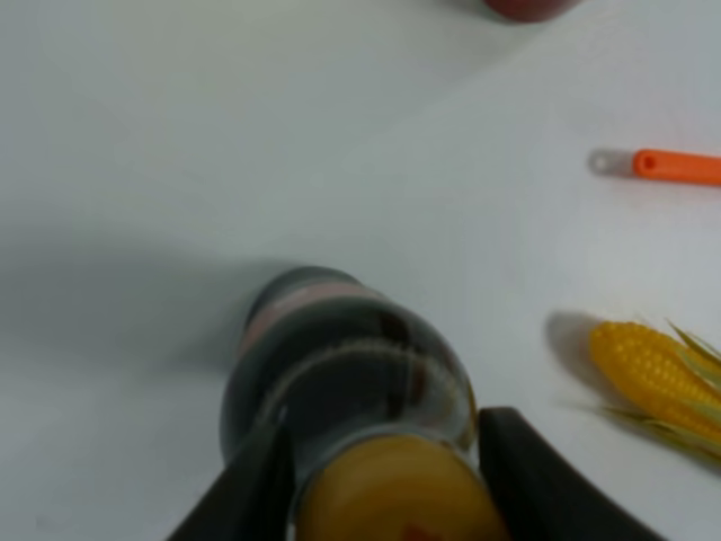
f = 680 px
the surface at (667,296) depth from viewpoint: 0.340m
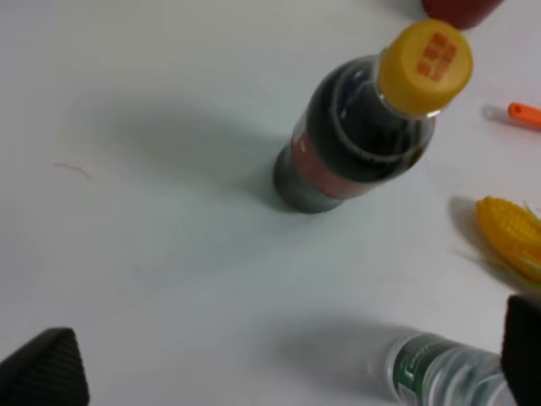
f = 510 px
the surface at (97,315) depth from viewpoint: 0.375m
